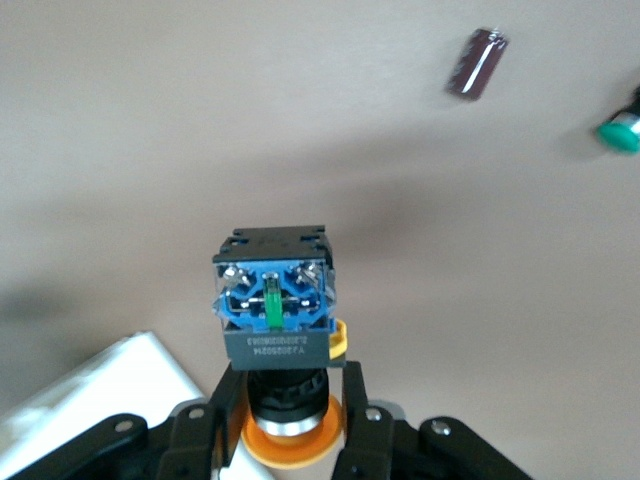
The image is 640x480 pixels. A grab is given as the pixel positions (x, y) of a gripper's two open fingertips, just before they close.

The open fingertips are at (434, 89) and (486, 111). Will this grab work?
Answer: No

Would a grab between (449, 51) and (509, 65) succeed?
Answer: Yes

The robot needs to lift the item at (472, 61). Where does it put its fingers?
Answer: [[448, 55], [503, 75]]

